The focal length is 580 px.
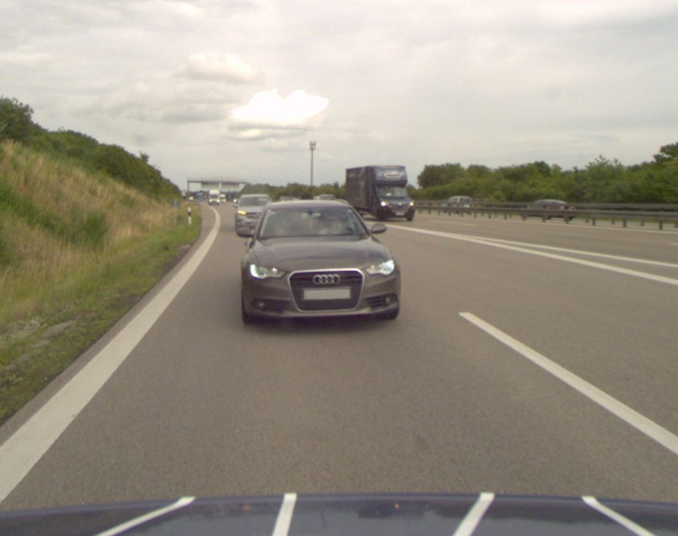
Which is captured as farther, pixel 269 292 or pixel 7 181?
pixel 7 181

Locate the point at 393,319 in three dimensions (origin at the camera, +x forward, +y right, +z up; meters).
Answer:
(6.53, 0.56, -0.53)

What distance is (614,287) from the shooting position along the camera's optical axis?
400 inches

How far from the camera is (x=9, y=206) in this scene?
1748cm

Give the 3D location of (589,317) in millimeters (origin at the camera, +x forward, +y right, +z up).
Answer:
(7888, 3157, -596)

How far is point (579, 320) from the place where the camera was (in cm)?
772

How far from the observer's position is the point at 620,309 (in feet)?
27.4

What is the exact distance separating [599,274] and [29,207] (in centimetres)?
1637

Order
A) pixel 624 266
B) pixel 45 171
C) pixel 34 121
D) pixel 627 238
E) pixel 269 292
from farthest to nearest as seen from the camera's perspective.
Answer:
pixel 34 121
pixel 45 171
pixel 627 238
pixel 624 266
pixel 269 292

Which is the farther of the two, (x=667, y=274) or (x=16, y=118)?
(x=16, y=118)

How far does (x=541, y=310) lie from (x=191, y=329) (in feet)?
15.6

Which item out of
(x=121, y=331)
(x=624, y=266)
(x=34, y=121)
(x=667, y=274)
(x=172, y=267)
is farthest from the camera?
(x=34, y=121)

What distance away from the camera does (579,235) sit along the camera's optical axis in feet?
71.6

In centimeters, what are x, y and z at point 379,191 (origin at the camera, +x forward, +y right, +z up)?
(3792, 243, 507)

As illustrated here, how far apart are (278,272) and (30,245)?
12.0 meters

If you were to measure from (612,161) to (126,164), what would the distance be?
202ft

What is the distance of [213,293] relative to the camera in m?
9.99

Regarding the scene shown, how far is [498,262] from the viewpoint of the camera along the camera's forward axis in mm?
13797

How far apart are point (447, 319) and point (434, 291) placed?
7.36ft

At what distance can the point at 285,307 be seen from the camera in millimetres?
6193

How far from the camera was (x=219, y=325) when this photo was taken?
7520mm

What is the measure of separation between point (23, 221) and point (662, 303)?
662 inches

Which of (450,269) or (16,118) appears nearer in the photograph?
(450,269)
